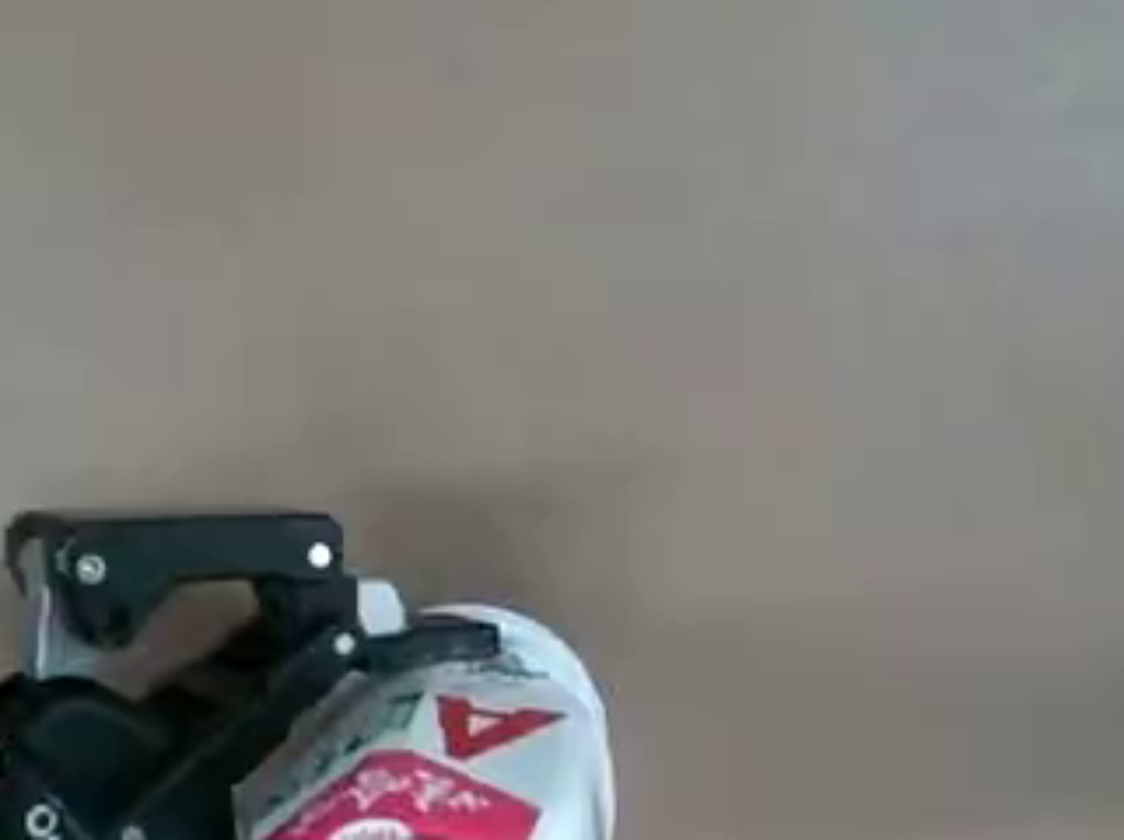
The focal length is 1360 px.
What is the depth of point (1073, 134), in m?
0.316
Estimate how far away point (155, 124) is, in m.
0.336
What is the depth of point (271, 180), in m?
0.336
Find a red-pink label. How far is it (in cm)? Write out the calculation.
Position in the image: (400, 799)
Opposite edges: (266, 834), (512, 798)
Apparent span = √((512 - 266)² + (834 - 798)²) = 249 px
Real span ≈ 4.0 cm
Distance = focal length · real span / apparent span = 1360 · 4.0 / 249 = 21.8 cm
